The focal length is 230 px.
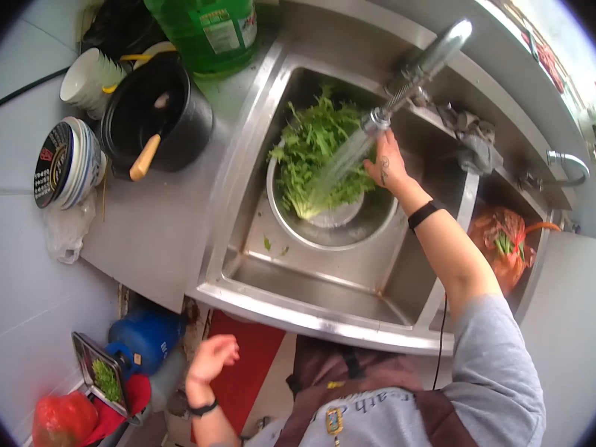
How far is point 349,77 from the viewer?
1.477 ft

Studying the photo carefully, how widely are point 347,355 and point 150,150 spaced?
0.632 metres

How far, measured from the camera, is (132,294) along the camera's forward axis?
1.004 metres

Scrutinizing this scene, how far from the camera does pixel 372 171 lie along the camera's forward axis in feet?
1.422

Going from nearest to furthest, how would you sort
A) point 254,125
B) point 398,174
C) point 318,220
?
1. point 398,174
2. point 254,125
3. point 318,220

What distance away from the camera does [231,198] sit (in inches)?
17.94

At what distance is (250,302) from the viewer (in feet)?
1.572

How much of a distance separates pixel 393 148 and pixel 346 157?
0.336 ft

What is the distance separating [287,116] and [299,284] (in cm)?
51.4

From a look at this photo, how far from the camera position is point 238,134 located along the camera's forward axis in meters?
0.434

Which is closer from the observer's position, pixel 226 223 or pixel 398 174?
pixel 398 174

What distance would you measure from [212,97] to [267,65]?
0.152m

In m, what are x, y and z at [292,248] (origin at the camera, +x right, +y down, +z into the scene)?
(-0.017, 0.080, 0.735)

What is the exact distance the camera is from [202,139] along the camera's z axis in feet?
1.524

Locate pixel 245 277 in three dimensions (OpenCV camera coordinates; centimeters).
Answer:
(-16.9, 17.2, 71.1)

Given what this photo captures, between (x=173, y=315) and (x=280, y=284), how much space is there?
0.901 meters

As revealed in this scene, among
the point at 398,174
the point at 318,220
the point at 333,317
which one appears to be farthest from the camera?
the point at 318,220

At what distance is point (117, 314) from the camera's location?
2.774ft

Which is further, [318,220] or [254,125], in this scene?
[318,220]

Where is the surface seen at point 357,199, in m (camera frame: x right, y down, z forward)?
(0.187, -0.077, 0.708)

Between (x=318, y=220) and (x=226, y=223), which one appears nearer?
(x=226, y=223)

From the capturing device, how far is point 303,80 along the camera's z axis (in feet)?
1.624

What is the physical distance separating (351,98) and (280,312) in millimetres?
556
